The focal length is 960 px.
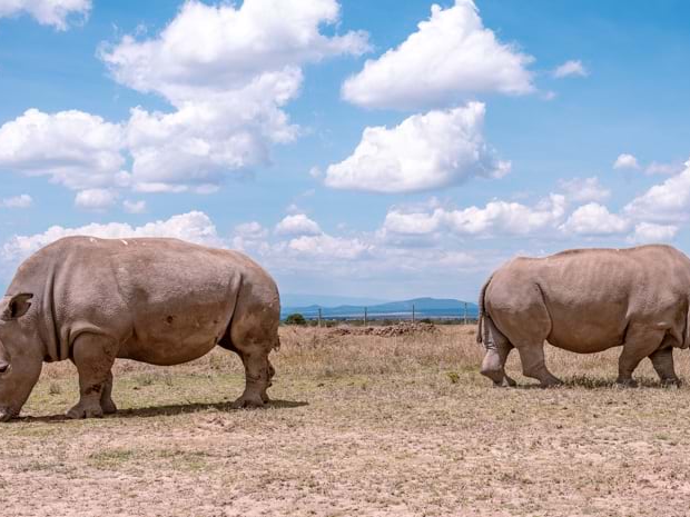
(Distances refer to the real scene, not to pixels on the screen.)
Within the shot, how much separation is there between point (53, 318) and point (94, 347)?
640 mm

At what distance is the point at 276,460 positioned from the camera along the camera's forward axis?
28.6 feet

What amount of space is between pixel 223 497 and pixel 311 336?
2195 centimetres

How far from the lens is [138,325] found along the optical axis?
39.9ft

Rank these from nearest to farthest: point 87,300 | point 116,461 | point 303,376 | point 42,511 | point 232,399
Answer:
point 42,511 < point 116,461 < point 87,300 < point 232,399 < point 303,376

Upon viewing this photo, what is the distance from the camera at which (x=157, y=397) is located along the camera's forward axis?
48.4 ft

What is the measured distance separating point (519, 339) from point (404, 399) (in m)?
2.76

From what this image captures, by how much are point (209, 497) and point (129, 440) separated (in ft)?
9.74

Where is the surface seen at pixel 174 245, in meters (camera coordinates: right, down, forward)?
(-2.29, -0.18, 12.83)

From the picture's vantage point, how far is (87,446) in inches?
381

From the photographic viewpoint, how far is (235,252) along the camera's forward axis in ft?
43.7

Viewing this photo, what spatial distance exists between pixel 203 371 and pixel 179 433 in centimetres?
886

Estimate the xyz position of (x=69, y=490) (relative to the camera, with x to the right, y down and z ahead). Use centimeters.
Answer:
(-218, 184, 755)

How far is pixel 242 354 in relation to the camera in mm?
12995

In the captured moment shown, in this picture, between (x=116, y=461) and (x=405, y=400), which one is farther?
(x=405, y=400)

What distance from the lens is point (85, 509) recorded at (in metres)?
6.95

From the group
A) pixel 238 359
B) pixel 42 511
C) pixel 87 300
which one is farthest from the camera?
pixel 238 359

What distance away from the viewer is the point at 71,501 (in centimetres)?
720

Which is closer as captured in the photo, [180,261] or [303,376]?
[180,261]

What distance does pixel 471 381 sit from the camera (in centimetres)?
1596

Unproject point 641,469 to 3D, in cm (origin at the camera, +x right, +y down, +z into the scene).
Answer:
(253, 180, 814)

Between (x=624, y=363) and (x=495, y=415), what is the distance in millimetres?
4037

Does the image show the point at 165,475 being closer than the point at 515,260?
Yes
